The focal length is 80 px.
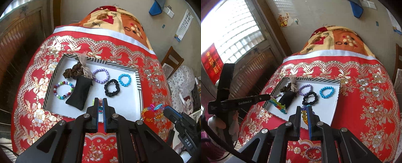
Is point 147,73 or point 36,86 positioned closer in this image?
point 36,86

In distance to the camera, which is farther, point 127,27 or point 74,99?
point 127,27

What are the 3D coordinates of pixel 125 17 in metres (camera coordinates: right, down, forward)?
(0.209, -0.530, 0.467)

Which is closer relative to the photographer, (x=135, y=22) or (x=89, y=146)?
(x=89, y=146)

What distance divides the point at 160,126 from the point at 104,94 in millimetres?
333

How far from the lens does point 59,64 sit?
264 millimetres

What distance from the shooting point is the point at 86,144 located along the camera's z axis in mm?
184

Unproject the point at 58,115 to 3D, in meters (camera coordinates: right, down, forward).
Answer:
(-0.133, 0.108, 0.209)

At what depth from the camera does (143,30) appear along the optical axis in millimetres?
538

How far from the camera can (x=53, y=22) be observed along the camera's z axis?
460mm

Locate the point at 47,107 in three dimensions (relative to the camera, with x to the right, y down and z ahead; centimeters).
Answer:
(-16.4, 8.1, 19.5)

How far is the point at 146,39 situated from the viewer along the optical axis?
1.670ft

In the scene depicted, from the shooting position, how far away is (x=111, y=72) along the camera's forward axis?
333 mm

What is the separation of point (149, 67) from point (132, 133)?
0.485 m

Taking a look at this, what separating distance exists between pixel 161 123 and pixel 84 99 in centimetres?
40.1

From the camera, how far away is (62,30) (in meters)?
0.349

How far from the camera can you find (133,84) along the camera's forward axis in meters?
0.329

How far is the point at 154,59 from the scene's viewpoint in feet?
1.493

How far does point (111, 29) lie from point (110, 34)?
0.172 feet

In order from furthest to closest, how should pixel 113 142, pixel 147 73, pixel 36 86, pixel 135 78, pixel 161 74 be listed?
pixel 161 74 > pixel 147 73 > pixel 135 78 > pixel 36 86 > pixel 113 142

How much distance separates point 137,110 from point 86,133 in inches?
8.03

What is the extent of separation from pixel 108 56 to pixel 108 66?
78 mm

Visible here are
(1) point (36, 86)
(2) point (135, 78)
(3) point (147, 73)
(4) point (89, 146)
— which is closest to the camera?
(4) point (89, 146)
